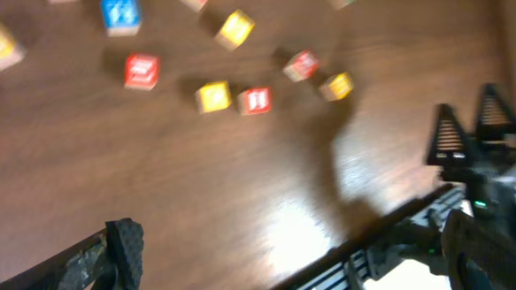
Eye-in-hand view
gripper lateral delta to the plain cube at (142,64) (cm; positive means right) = -15.7
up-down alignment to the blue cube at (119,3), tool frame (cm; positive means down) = -6.1
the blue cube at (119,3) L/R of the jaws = left
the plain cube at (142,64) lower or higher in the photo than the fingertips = higher
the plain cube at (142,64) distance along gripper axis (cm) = 24.8
